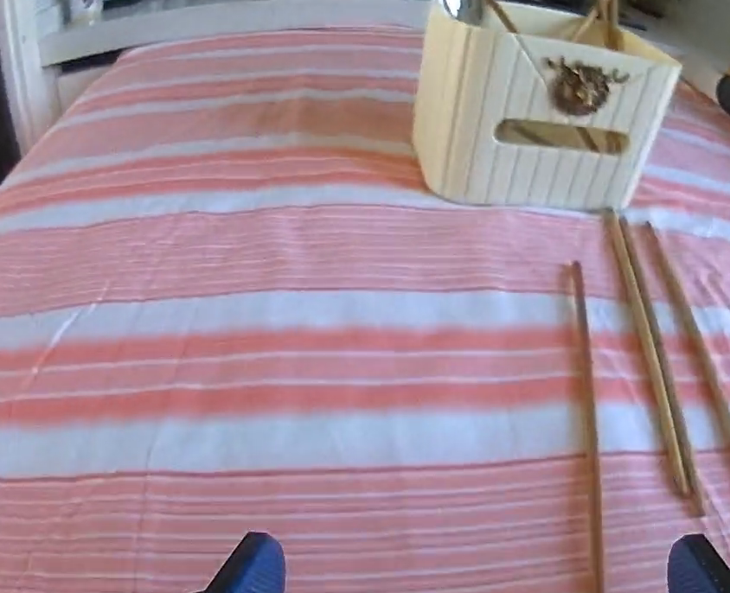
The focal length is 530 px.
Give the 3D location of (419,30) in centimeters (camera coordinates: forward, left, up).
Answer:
(71.6, -6.0, 39.4)

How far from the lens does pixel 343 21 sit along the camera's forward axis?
702 millimetres

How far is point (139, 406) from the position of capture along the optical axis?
0.229 metres

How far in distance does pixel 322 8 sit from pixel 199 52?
0.596 feet

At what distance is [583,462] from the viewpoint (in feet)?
0.681

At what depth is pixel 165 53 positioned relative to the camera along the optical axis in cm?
64.9

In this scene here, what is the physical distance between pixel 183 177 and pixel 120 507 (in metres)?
0.257

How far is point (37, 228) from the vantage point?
0.340m

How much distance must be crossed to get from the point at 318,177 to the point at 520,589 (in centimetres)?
29.7

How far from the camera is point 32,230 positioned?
33.8 cm

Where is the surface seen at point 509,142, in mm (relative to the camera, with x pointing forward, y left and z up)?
(331, -89, 103)

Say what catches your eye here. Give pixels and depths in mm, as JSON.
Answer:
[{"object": "tablecloth", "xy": [216, 341], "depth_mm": 259}]

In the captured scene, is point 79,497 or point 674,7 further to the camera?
point 674,7

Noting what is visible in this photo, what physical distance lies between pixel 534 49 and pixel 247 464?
0.271 m

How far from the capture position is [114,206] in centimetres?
35.3

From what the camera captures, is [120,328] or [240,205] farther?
[240,205]

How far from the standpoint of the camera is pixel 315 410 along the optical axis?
0.229 m

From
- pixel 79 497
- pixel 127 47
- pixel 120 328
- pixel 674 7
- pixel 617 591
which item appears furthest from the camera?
pixel 674 7
